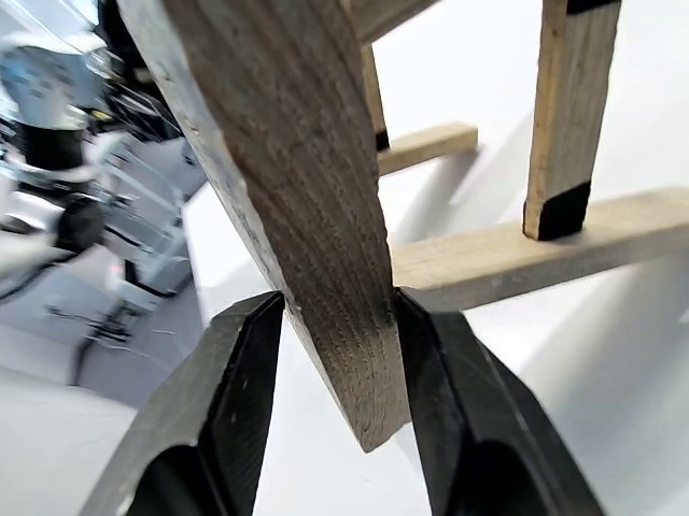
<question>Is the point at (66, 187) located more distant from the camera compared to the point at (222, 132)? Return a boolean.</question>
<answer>true</answer>
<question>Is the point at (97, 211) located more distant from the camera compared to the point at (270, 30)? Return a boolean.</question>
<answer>true</answer>
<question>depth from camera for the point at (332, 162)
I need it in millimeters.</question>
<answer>72 mm</answer>
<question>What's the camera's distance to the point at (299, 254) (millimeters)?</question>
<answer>78 mm</answer>
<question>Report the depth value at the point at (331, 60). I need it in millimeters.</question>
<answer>65 mm</answer>
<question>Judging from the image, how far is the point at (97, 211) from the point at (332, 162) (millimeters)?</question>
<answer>413 mm</answer>
